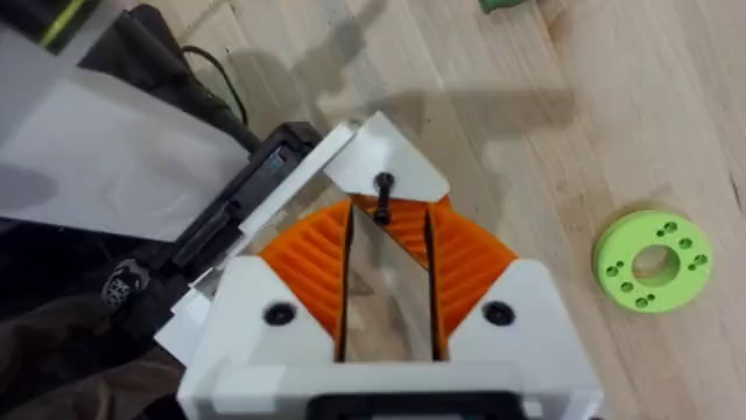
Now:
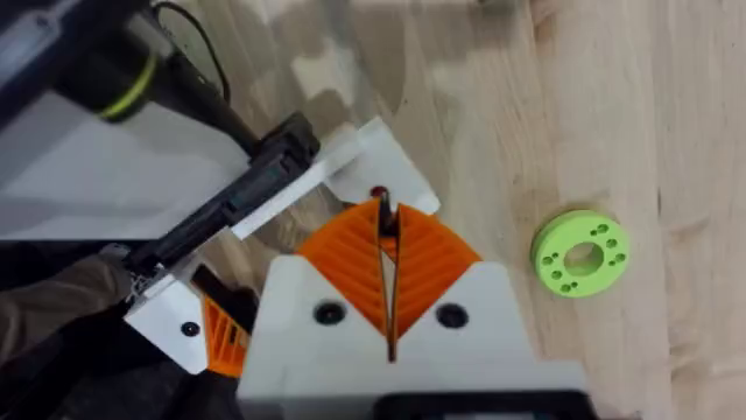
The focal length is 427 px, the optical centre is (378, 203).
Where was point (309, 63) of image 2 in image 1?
[332, 96]
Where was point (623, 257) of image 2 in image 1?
[704, 259]
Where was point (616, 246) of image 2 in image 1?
[692, 247]
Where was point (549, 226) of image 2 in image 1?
[606, 233]
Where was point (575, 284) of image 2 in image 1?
[651, 296]
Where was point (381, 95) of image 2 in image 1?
[404, 117]
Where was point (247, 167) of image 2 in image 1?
[247, 162]
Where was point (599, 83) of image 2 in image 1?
[631, 71]
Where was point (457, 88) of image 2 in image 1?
[478, 99]
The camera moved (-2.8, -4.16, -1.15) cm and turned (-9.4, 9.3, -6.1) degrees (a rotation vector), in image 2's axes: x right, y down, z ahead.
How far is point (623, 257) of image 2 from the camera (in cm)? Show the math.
In image 1: (704, 259)
Lens distortion: small
Without the rotation = (704, 259) rotated by (9.4, -9.3, 6.1) degrees = (599, 214)
Parallax in y = 214 - 257 = -43 px
Pixels from centre = 214 - 203 = 11 px
Depth = (focal length × move down - pixels from centre × move ahead) / parallax = (427 × (-4.16) - 11 × (-1.15)) / (-43) = (-1776.32 - (-12.65)) / (-43) = -1763.67 / (-43) = 41.0 cm
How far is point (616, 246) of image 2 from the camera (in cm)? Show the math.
In image 1: (692, 247)
Lens distortion: small
Without the rotation = (692, 247) rotated by (9.4, -9.3, 6.1) degrees = (592, 202)
Parallax in y = 202 - 246 = -44 px
Pixels from centre = 202 - 203 = -1 px
Depth = (focal length × move down - pixels from centre × move ahead) / parallax = (427 × (-4.16) - (-1) × (-1.15)) / (-44) = (-1776.32 - 1.15) / (-44) = -1777.47 / (-44) = 40.4 cm
